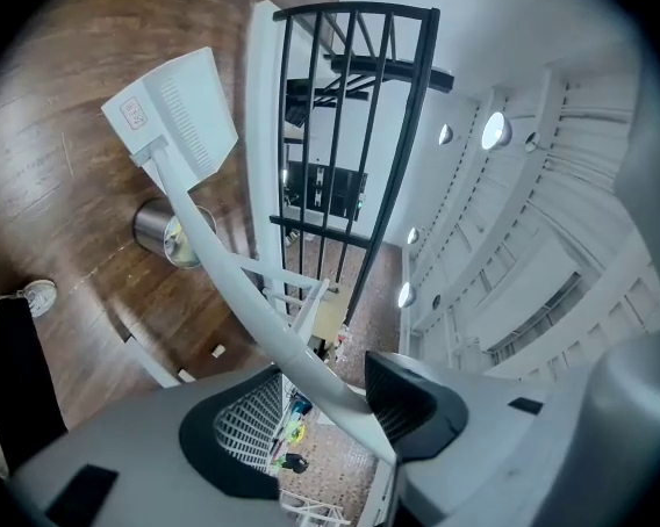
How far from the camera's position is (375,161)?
4.986 metres

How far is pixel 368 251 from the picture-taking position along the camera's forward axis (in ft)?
4.072

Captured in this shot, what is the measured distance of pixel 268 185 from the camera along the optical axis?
119.8cm

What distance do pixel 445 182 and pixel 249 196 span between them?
18.779 ft

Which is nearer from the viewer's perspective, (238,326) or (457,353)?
(238,326)

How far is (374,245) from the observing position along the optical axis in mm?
1192

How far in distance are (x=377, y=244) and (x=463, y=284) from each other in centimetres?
280.0

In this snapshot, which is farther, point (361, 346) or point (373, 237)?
point (361, 346)

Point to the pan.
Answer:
(172, 115)

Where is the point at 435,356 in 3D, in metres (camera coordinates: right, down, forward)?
(2.047, 1.804, 2.878)

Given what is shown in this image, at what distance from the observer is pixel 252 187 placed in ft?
3.818

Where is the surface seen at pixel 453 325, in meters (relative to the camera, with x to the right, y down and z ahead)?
(2.425, 1.203, 2.929)

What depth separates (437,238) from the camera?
4371 millimetres

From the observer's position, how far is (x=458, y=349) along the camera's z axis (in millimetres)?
2241

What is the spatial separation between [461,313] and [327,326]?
3.208 metres

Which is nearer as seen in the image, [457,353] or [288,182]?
[457,353]

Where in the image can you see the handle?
[305,369]

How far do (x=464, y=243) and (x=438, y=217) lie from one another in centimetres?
223.6

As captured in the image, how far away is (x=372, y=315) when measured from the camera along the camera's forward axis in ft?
14.759
